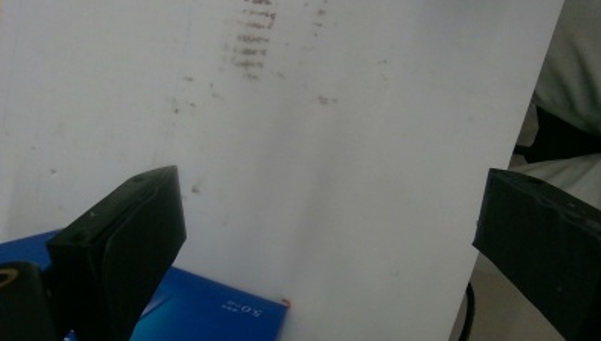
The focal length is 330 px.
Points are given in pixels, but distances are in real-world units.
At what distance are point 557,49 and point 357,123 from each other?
286 mm

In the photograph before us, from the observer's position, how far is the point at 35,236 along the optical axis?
0.30m

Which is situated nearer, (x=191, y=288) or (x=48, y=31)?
(x=191, y=288)

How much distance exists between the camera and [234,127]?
0.30 metres

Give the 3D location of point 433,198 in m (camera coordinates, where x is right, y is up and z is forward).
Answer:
(0.113, -0.023, 0.283)

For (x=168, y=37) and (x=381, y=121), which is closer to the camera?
(x=381, y=121)

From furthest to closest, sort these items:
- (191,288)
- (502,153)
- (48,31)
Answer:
(48,31)
(191,288)
(502,153)

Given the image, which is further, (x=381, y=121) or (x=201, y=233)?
(x=201, y=233)

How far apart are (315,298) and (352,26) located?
0.794ft

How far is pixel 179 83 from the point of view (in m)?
0.31

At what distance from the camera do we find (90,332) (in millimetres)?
63

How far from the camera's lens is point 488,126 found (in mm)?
273

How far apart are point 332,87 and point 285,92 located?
0.137 ft

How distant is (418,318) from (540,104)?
0.36m

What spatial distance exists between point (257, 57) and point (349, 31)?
0.08 meters

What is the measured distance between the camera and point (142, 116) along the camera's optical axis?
31.4 cm

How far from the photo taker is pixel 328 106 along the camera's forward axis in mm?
289

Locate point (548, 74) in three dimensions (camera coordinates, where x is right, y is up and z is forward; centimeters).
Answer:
(30.2, 11.7, 40.4)

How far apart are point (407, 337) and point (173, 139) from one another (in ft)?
0.91

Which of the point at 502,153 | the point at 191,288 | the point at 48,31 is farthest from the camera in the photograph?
the point at 48,31

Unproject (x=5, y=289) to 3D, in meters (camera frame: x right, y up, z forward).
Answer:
(-0.047, -0.019, 0.052)

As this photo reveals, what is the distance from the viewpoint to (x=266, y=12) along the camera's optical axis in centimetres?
29.0

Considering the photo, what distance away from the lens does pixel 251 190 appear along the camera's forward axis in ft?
1.00
